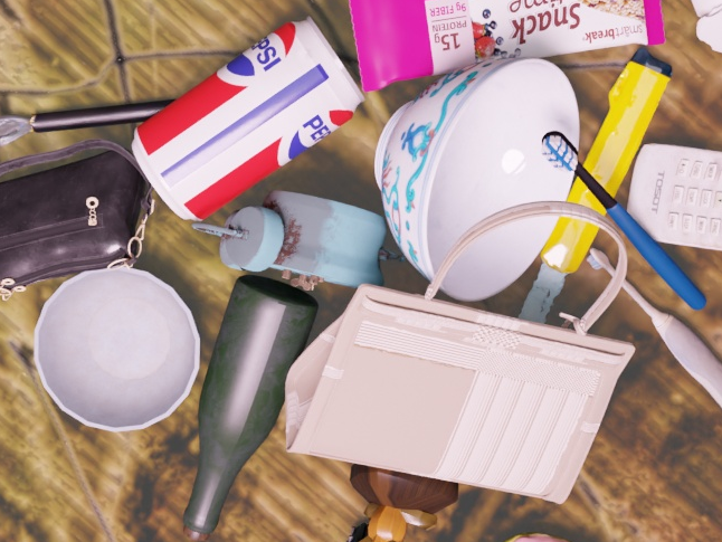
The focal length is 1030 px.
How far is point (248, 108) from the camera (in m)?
0.59
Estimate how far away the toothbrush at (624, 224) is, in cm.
61.7
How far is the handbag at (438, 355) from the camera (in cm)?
57.0
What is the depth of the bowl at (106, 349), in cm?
66.3
